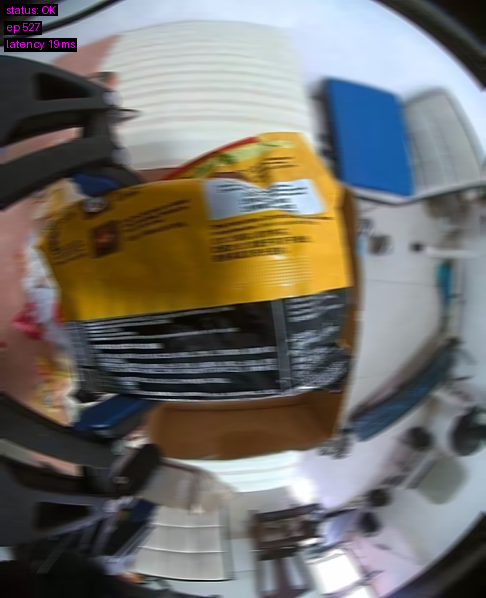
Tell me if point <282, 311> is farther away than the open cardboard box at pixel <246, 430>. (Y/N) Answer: N.
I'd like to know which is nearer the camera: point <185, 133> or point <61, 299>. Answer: point <61, 299>
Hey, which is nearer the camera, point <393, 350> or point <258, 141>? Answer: point <258, 141>
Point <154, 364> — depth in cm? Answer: 8.1
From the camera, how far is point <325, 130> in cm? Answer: 56.0
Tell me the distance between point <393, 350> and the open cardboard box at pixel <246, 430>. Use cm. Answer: 131.6
